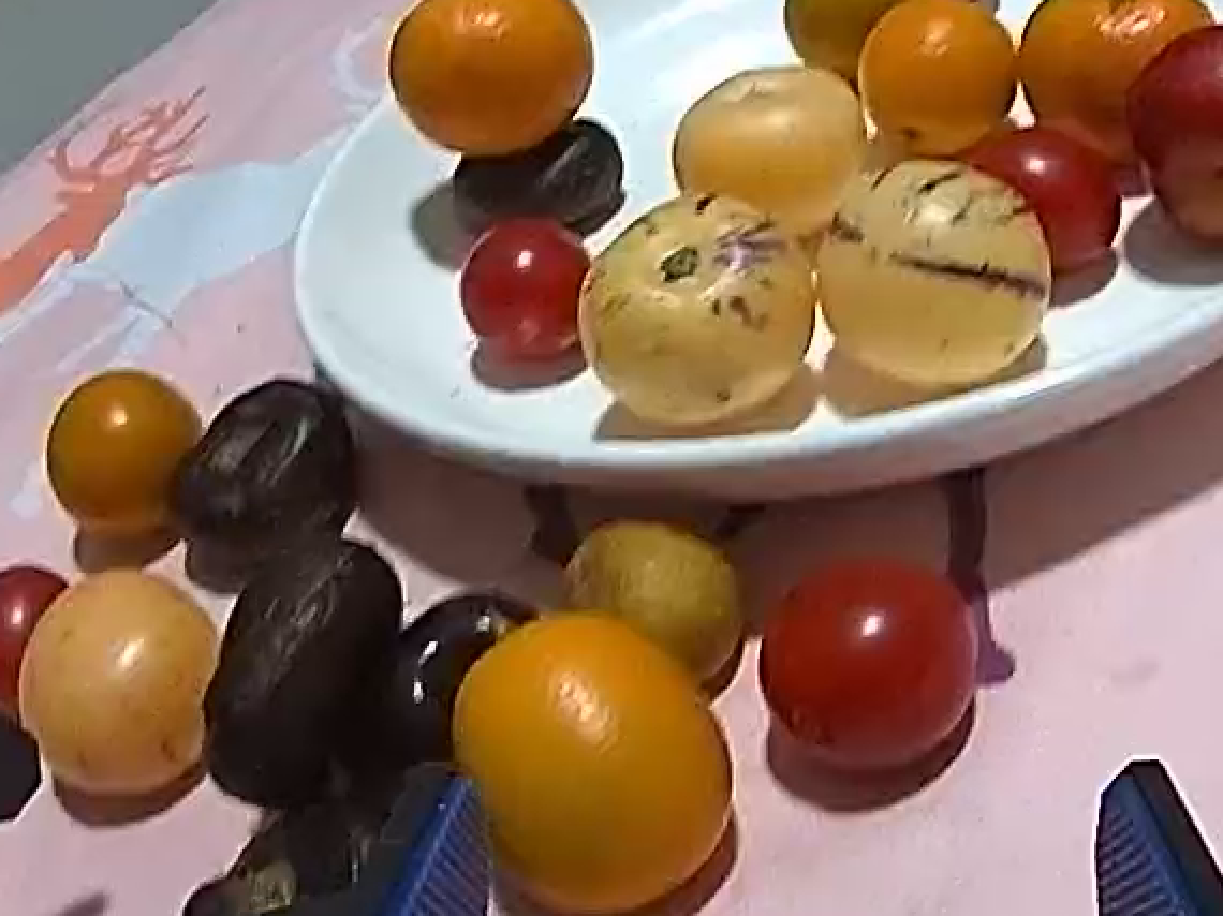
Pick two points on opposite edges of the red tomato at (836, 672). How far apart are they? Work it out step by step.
Actual size: about 3.0 cm
Endpoints: (758, 672), (977, 672)
Size in the image = 977 - 758 = 219 px
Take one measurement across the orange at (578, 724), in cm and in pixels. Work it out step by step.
Actual size: about 4.2 cm
Endpoints: (534, 619), (657, 910)
Size in the image = sqrt((657 - 534)^2 + (910 - 619)^2) = 316 px
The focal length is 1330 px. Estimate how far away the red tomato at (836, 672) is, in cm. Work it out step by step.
Depth = focal length * actual size / size in the image = 1330 * 3.0 / 219 = 18.2 cm
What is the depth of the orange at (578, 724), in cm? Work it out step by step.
Depth = focal length * actual size / size in the image = 1330 * 4.2 / 316 = 17.7 cm
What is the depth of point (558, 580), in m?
0.23
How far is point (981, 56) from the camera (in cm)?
27.8
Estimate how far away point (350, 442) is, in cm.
26.3
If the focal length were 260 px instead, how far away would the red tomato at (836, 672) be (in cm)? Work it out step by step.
Depth = focal length * actual size / size in the image = 260 * 3.0 / 219 = 3.6 cm
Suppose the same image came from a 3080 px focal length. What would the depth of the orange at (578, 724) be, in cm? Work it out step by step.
Depth = focal length * actual size / size in the image = 3080 * 4.2 / 316 = 40.9 cm
